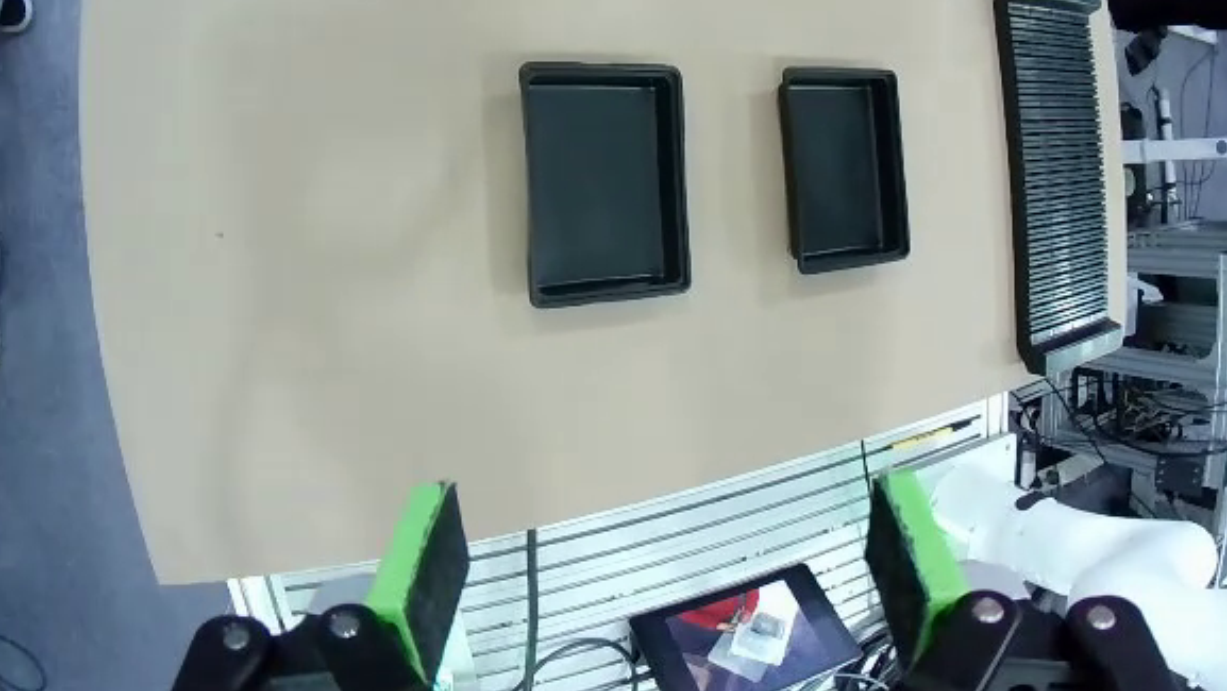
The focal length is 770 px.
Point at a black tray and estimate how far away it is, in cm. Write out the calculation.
Location: (602, 122)
Opposite edges: (600, 63), (610, 299)
Apparent span = sqrt((610 - 600)^2 + (299 - 63)^2) = 236 px
Physical span ≈ 19.1 cm
Distance from the camera = focal length * physical span / apparent span = 770 * 19.1 / 236 = 62.3 cm
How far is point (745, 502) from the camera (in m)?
0.879
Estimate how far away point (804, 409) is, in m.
0.736
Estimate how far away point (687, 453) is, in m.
0.685
